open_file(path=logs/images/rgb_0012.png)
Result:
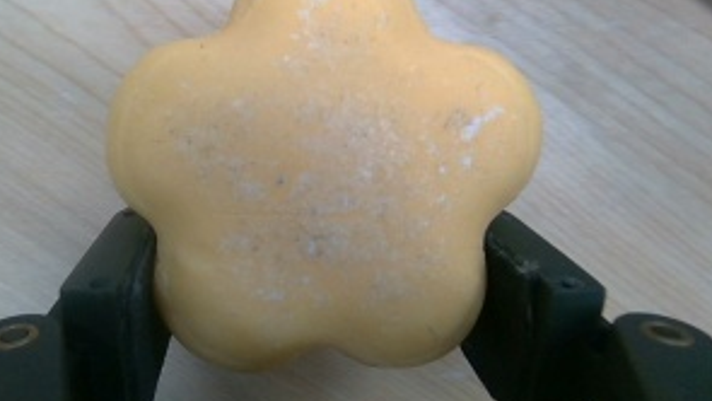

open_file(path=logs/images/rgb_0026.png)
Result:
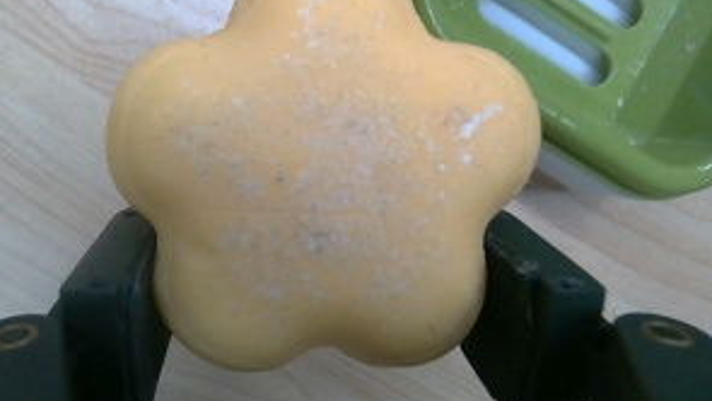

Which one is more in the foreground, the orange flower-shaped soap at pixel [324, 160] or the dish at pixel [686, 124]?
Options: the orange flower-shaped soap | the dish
the orange flower-shaped soap
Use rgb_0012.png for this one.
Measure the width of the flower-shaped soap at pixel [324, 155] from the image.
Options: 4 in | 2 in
2 in
